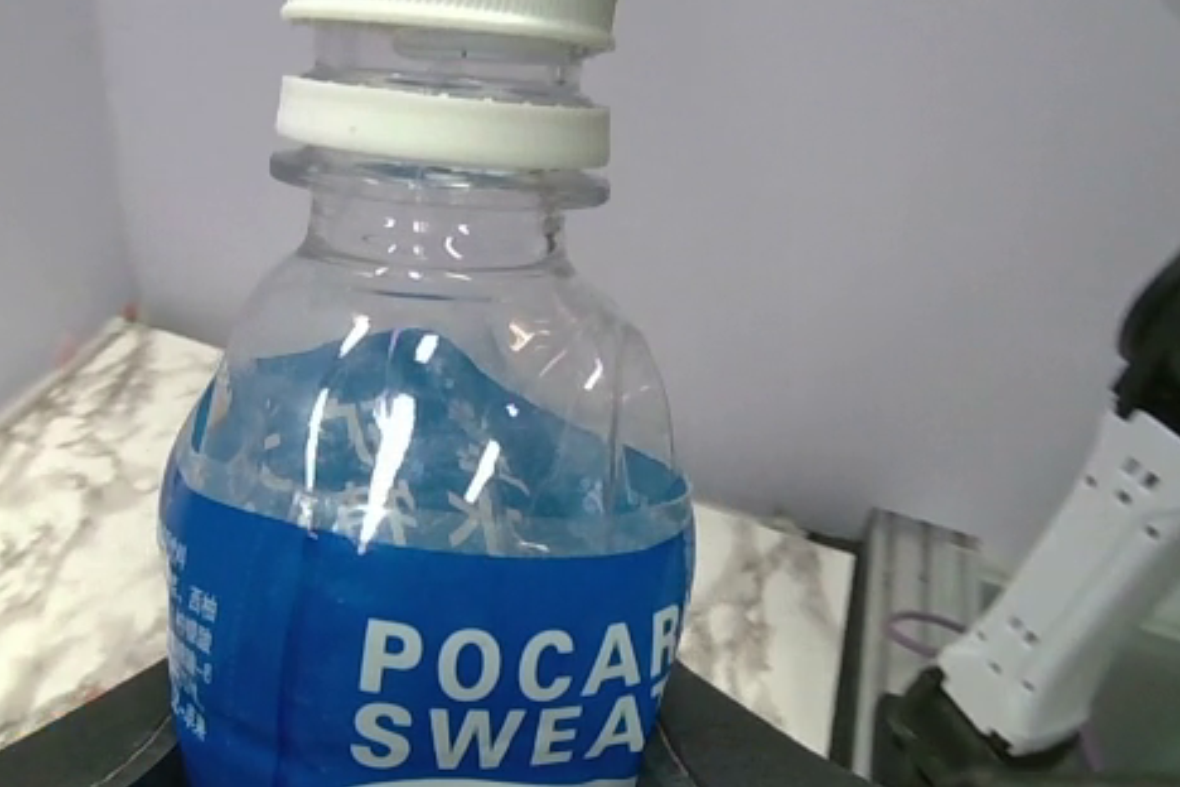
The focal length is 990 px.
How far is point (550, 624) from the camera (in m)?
0.082
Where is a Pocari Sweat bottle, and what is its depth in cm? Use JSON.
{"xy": [427, 518], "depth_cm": 8.0}
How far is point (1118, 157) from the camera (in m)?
0.641
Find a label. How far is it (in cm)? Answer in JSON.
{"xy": [414, 727], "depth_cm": 8.2}
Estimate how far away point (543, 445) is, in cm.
8.5
